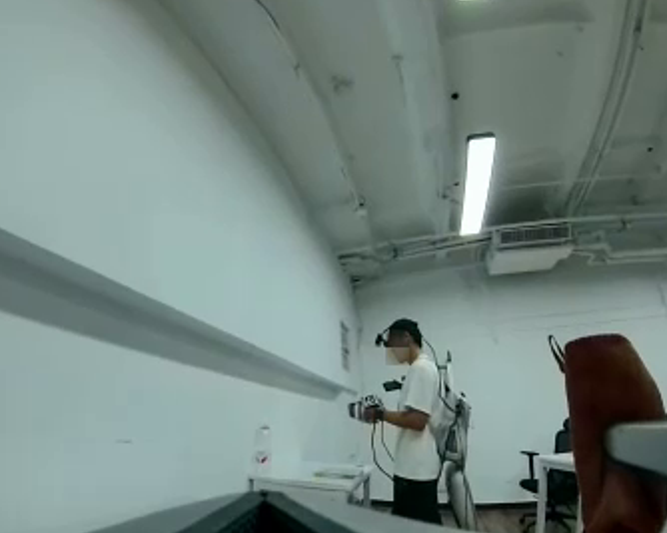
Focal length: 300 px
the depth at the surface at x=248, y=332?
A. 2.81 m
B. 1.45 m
B

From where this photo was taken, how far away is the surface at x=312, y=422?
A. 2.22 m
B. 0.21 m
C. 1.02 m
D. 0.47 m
A

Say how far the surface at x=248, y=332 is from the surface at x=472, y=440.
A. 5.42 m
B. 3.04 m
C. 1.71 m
B

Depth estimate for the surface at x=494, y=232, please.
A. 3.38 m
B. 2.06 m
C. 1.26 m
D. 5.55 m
A

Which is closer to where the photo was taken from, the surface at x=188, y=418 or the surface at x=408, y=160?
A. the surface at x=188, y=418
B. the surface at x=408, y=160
A

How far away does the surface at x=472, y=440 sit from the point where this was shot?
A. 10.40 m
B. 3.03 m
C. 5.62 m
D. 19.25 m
B

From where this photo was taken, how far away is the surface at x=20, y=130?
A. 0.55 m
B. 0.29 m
A

